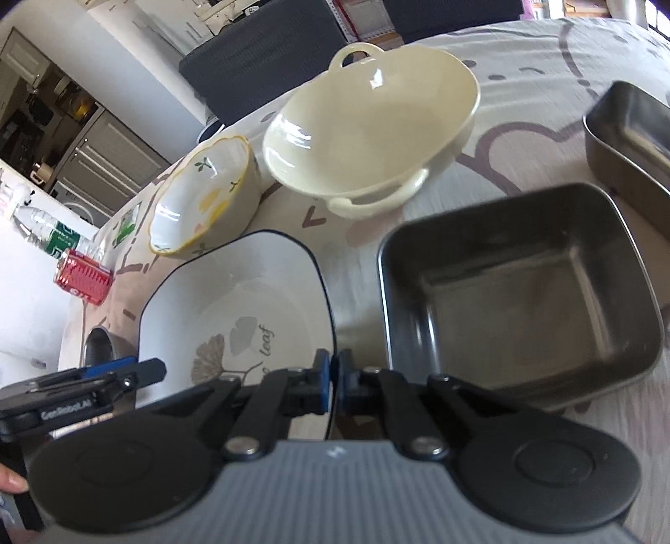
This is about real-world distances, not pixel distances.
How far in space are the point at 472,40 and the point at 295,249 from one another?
1.295 feet

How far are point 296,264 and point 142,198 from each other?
0.500 metres

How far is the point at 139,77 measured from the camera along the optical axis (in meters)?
1.347

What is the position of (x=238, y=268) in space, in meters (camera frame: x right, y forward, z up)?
(-0.065, 0.204, 0.010)

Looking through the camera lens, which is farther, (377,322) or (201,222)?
(201,222)

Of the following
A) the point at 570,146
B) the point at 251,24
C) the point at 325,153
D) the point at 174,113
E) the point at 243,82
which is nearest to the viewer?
the point at 570,146

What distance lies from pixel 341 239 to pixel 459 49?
0.318 meters

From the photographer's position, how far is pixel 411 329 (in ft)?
0.585

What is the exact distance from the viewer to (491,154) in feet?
0.737

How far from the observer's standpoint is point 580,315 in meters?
0.152

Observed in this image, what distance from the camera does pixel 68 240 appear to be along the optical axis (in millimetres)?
409

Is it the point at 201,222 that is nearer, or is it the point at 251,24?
the point at 201,222

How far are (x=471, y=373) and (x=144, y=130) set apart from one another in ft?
7.897

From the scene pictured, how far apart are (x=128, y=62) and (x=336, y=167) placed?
201.7 cm

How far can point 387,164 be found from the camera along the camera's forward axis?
0.862 ft

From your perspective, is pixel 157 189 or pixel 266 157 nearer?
pixel 266 157

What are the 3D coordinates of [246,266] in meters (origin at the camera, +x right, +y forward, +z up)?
(-0.058, 0.202, 0.012)

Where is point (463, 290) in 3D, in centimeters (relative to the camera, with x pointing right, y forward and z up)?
(8.6, 19.5, -0.4)

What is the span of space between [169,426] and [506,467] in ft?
0.234

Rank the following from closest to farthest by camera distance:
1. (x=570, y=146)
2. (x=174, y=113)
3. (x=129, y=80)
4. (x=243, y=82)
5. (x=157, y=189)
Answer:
(x=570, y=146)
(x=157, y=189)
(x=243, y=82)
(x=129, y=80)
(x=174, y=113)

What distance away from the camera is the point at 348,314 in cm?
22.6

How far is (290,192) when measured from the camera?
0.307 metres

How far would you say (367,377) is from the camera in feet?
0.319
